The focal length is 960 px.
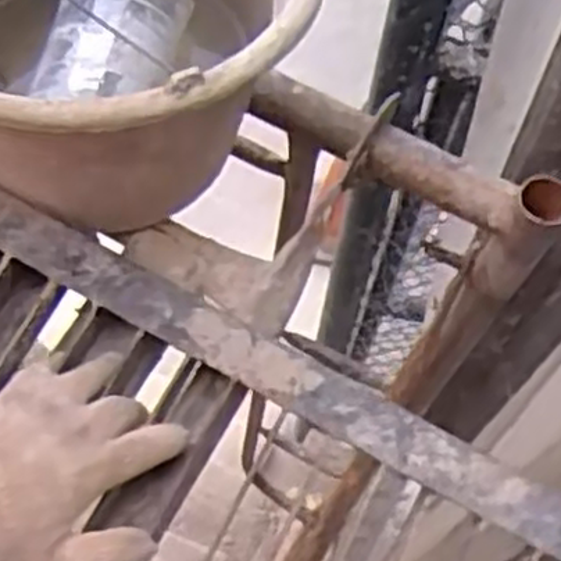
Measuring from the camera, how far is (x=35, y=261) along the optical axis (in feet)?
2.17

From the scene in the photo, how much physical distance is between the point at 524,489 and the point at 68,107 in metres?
0.37

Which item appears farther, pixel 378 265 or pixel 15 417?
pixel 378 265

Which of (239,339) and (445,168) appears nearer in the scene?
(239,339)

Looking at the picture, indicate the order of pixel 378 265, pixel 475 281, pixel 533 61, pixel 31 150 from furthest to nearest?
pixel 378 265 > pixel 533 61 > pixel 475 281 > pixel 31 150

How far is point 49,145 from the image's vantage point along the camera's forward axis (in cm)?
60.5

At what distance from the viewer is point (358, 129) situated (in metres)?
0.78

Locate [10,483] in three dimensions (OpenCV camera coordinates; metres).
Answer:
(-0.161, 0.121, 0.561)

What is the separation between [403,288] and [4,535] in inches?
68.25

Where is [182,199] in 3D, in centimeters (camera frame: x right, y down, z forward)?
(-7.4, -6.1, 71.5)

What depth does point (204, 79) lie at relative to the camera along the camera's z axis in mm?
547

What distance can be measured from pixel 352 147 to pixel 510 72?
63.8 cm

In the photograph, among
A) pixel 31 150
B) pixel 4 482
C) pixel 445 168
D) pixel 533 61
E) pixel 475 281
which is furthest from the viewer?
pixel 533 61

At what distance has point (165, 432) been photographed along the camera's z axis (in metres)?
0.62

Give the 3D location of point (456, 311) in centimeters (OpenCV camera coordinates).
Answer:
(16.2, 2.8, 90.3)

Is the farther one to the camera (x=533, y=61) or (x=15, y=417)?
(x=533, y=61)

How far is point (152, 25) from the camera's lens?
66.9cm

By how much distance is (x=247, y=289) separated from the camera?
721mm

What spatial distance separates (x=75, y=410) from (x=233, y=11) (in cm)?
33.4

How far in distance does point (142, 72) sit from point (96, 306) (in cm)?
16.5

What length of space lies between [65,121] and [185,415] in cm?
23.7

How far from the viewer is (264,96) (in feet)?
2.60

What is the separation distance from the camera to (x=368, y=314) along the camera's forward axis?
2.34 m
